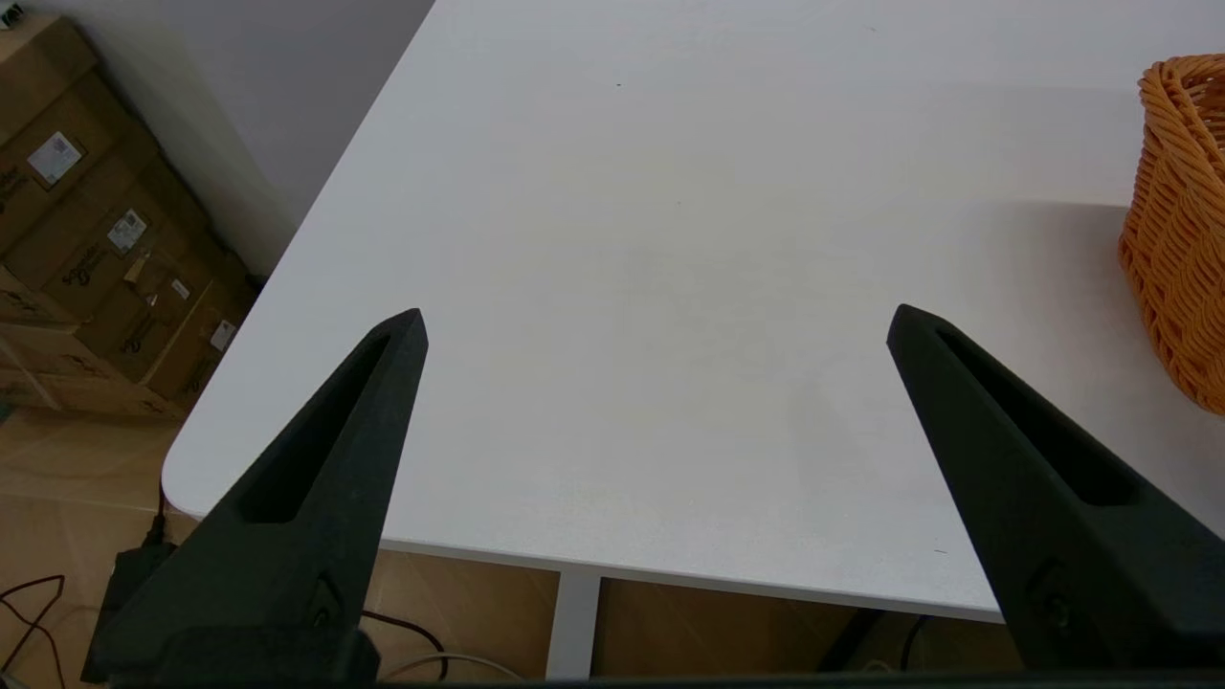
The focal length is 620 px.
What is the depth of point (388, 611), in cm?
93.4
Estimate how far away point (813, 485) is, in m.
0.278
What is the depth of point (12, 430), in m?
1.116
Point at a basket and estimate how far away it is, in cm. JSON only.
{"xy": [1171, 242], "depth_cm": 29.4}
